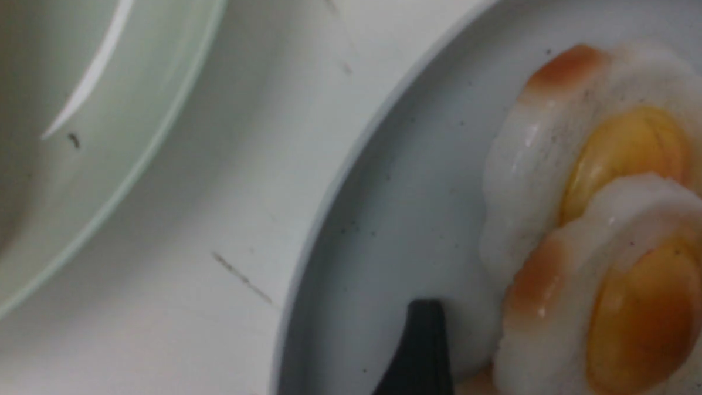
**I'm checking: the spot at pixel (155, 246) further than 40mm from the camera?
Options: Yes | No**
Yes

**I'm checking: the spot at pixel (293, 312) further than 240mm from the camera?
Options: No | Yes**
No

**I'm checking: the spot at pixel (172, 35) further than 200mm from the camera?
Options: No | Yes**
No

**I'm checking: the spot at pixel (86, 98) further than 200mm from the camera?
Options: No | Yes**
No

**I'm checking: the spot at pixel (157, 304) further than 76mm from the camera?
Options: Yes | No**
Yes

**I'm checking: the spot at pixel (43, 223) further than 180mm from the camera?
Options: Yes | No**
No

